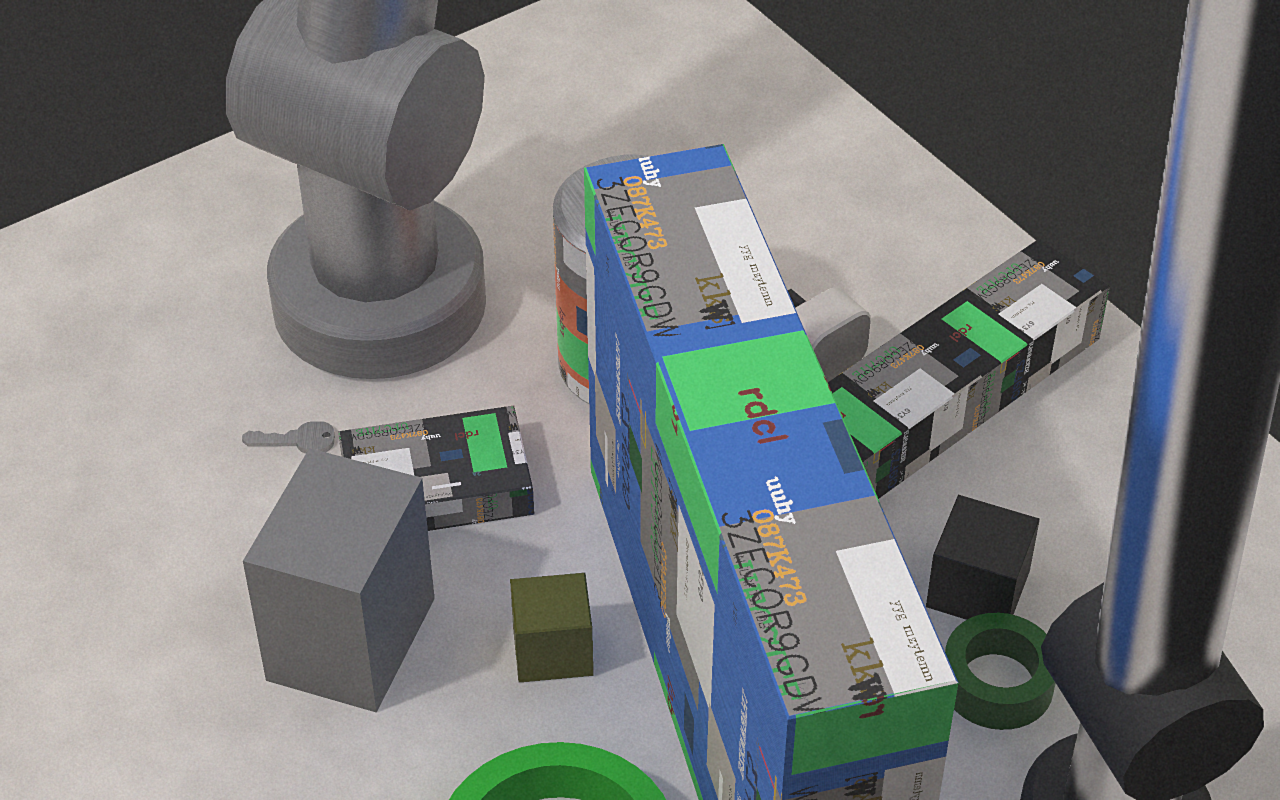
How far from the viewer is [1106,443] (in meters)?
1.136

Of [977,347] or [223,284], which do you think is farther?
[223,284]

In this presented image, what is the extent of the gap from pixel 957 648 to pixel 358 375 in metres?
0.330

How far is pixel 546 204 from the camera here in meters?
1.254

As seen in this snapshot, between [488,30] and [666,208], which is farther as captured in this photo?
[488,30]

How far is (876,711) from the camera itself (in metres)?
0.801

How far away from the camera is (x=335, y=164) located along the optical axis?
1074 millimetres

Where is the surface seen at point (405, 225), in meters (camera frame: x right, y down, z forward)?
(-0.112, -0.084, 1.127)

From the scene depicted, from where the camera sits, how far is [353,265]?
1137 mm

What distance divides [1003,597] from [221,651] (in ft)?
1.146

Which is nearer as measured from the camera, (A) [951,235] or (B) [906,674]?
(B) [906,674]

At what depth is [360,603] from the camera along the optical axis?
38.26 inches

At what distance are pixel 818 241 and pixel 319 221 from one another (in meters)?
0.270

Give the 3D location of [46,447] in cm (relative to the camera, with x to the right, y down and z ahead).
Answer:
(-28.7, 2.3, 113.5)

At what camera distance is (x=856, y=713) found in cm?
79.9

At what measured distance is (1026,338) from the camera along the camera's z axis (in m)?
1.131

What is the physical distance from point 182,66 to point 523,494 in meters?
1.757
